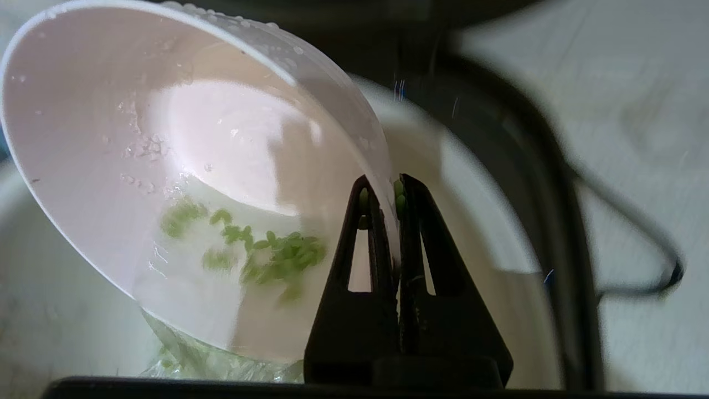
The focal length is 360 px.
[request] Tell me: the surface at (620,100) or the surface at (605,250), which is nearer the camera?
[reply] The surface at (605,250)
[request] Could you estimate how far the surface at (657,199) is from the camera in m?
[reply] 0.306 m
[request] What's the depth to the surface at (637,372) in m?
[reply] 0.258 m
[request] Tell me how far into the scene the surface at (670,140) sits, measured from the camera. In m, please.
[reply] 0.323 m
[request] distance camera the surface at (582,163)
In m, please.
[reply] 0.326 m
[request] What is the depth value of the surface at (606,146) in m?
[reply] 0.328 m
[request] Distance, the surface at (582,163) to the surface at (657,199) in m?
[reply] 0.066 m
